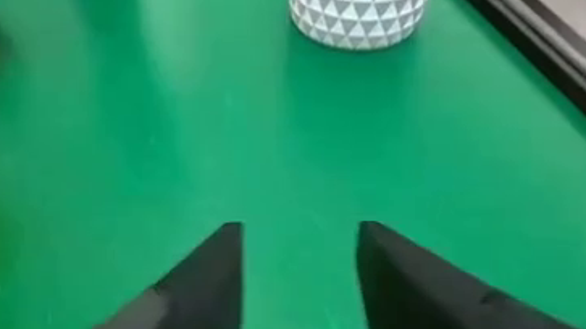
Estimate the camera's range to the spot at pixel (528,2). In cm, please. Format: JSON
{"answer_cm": 194.0}
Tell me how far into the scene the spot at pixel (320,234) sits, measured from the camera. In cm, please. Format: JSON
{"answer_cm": 34.6}
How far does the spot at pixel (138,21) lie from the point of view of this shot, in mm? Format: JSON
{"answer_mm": 499}
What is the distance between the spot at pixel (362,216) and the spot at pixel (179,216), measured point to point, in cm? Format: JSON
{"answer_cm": 12.3}
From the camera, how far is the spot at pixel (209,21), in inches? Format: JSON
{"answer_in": 19.8}
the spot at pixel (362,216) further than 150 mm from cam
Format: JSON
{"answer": true}
